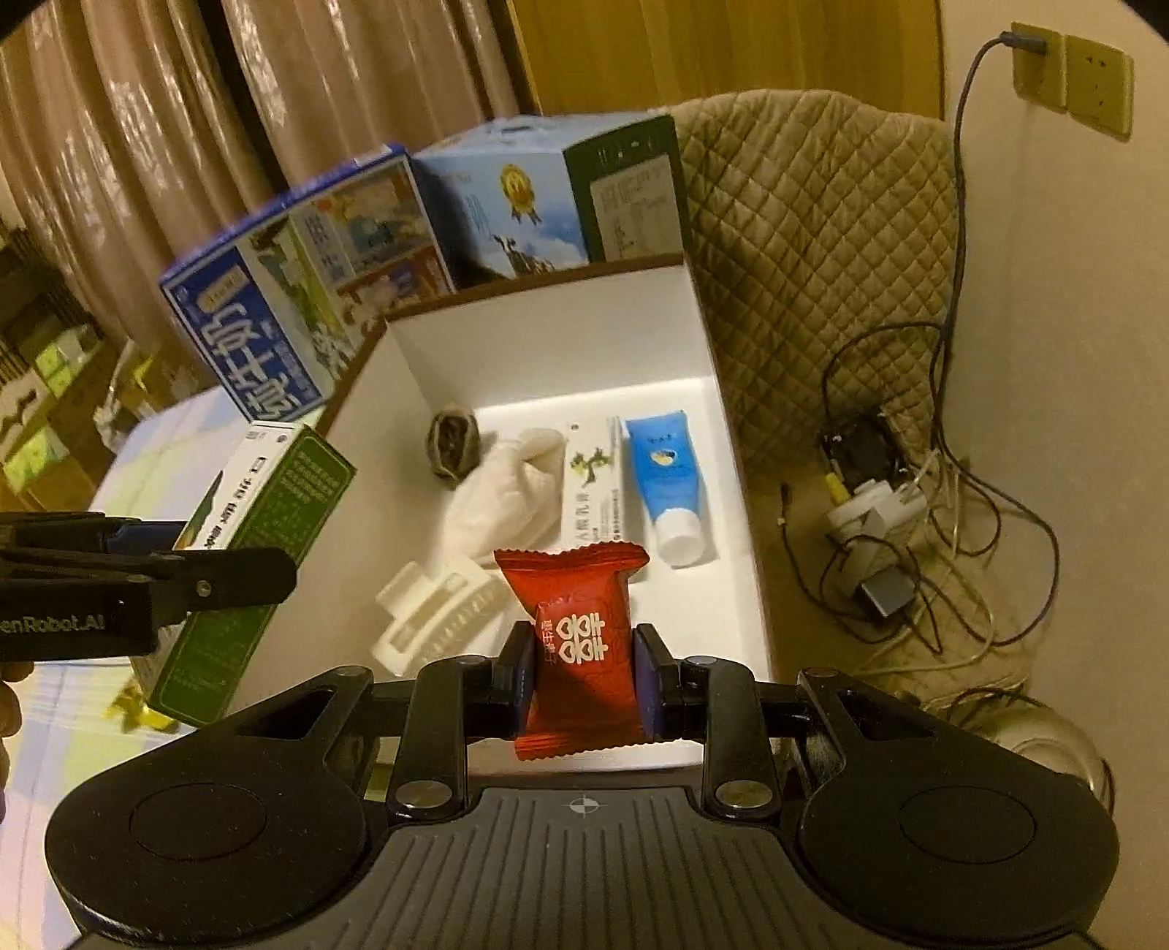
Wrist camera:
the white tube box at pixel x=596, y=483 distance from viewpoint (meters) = 0.36
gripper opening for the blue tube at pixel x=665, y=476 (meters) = 0.04
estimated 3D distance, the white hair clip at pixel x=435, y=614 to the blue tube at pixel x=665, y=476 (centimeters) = 18
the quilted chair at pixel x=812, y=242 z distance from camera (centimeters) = 55
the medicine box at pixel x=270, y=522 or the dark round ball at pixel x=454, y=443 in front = medicine box
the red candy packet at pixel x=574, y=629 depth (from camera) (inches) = 5
